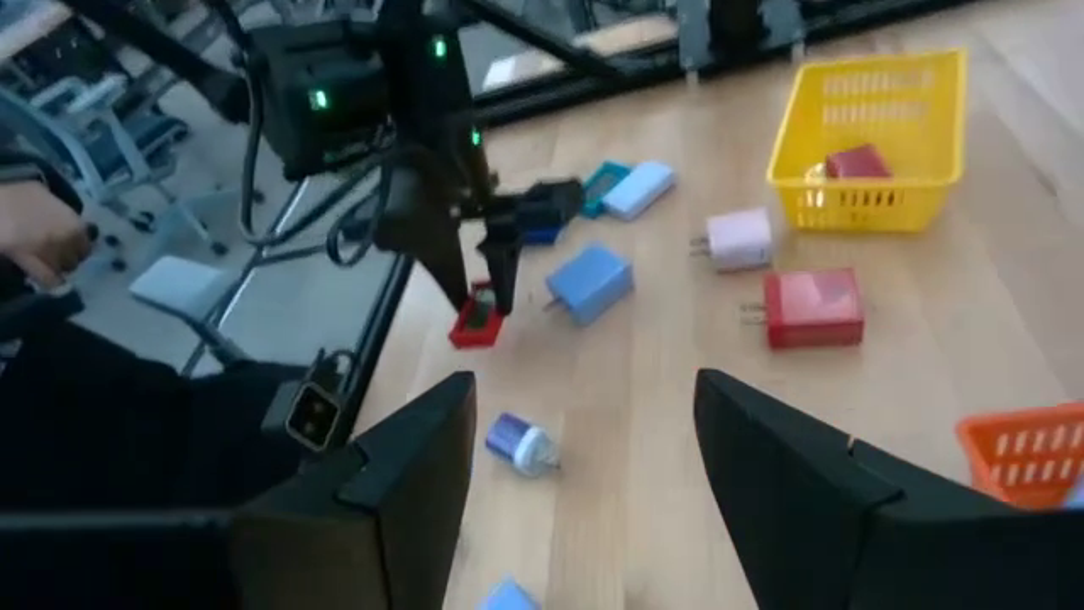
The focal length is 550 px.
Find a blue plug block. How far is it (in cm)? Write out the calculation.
Position in the image: (588, 285)
Edge pixels: (563, 304), (621, 257)
Size in the image = √((621 − 563)² + (304 − 257)²) = 75 px
Real size ≈ 5.9 cm
Distance = focal length × real size / size in the image = 550 × 5.9 / 75 = 43.3 cm
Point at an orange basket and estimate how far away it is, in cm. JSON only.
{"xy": [1022, 443], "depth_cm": 24.5}
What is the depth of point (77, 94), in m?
2.626
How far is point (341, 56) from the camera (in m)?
0.296
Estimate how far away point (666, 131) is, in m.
0.565
